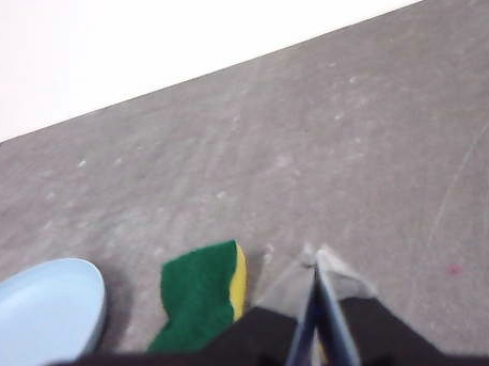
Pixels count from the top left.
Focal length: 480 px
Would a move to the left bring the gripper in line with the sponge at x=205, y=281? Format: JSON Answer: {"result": true}
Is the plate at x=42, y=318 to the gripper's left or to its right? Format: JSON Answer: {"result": "left"}
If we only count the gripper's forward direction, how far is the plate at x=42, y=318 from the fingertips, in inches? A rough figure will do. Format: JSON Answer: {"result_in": 10}
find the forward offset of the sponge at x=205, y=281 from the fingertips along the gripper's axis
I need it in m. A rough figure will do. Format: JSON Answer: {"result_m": 0.20}
